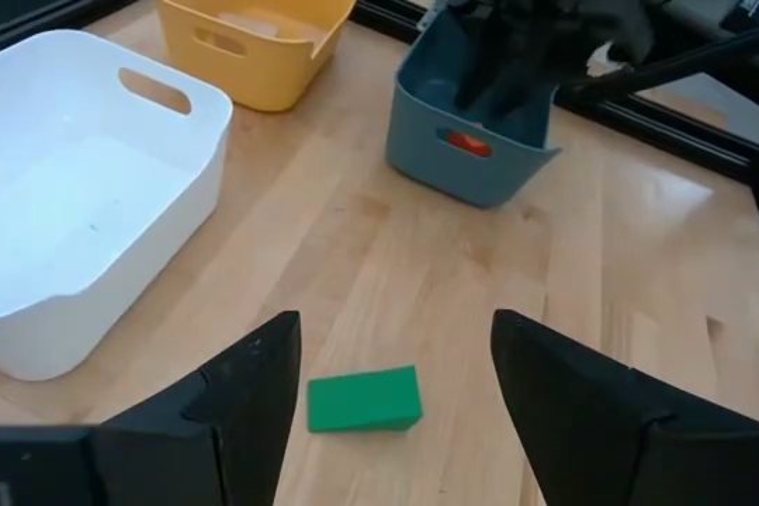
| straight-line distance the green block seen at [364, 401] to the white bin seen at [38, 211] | 244 mm |
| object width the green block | 32 mm |
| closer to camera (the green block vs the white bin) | The green block |
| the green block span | 64 mm |
